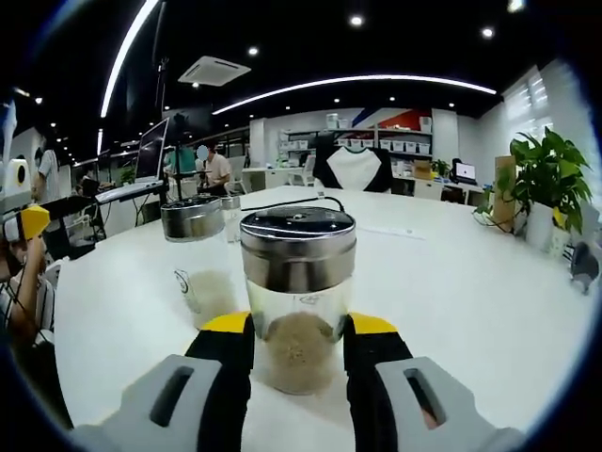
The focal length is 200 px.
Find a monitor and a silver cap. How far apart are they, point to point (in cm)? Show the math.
Monitor: pixel (149, 165), depth ≈ 59.9 cm
Silver cap: pixel (297, 249), depth ≈ 7.0 cm
Gap in the image plane ≈ 65.0 cm
Depth gap = 59.9 - 7.0 = 52.9 cm
Straight-line distance = √(gap in the image plane² + depth gap²) = √(65.0² + 52.9²) = 83.8 cm
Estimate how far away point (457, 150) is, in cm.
333.7
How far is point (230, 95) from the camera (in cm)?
395.7
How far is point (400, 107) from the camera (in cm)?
403.6
